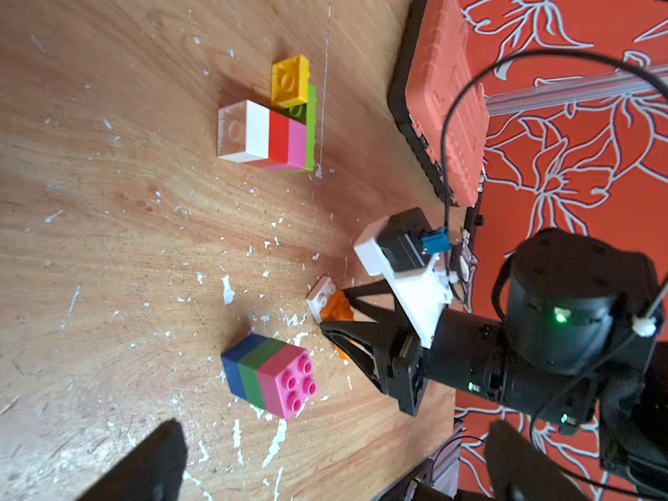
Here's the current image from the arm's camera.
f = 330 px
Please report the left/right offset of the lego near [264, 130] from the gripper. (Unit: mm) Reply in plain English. From here, 47 mm left.
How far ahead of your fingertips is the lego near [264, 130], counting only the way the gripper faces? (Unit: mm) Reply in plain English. Looks like 173 mm.
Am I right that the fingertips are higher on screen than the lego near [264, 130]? No.
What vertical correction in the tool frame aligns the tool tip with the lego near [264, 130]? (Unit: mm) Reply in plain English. Go 53 mm up.
